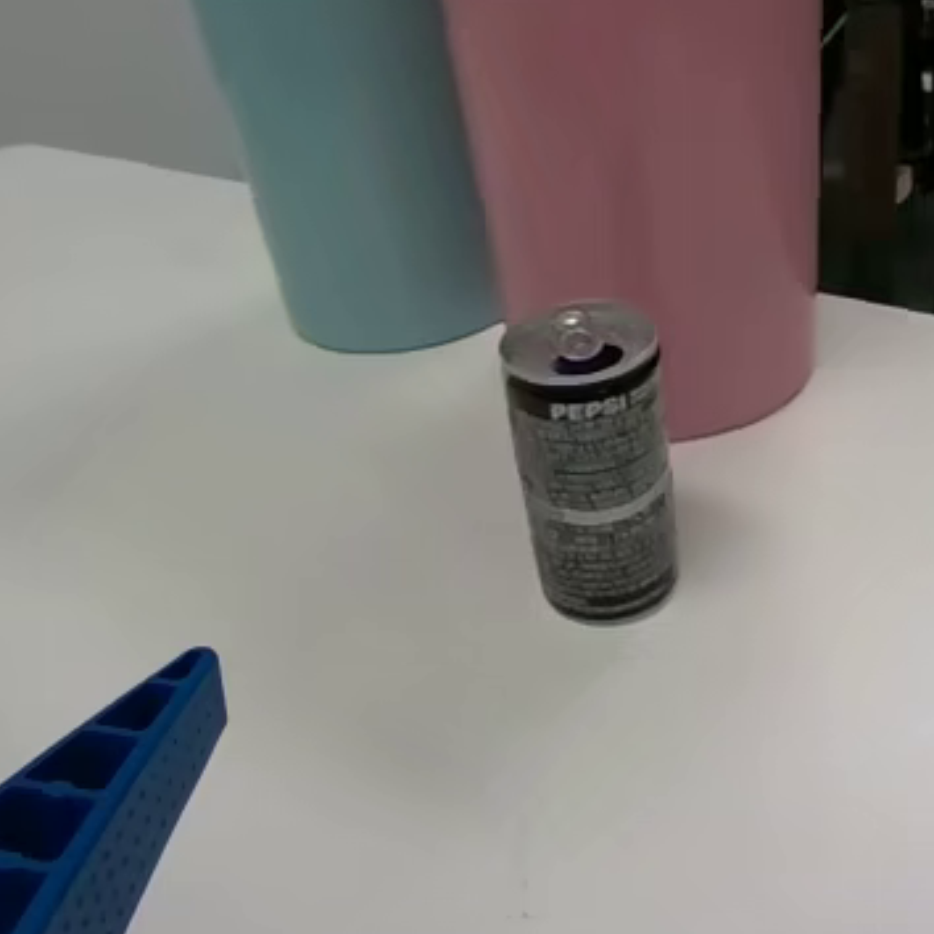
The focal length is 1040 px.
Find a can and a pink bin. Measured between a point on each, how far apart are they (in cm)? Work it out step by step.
Can: pixel (587, 465), depth: about 33.1 cm
Pink bin: pixel (637, 133), depth: about 38.6 cm
Gap in the image plane: about 12.0 cm
Depth gap = 38.6 - 33.1 = 5.5 cm
Straight-line distance = sqrt(gap in the image plane^2 + depth gap^2) = sqrt(12.0^2 + 5.5^2) = 13.2 cm
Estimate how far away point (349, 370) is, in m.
0.548
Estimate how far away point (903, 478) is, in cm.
42.2
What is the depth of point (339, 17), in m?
0.464
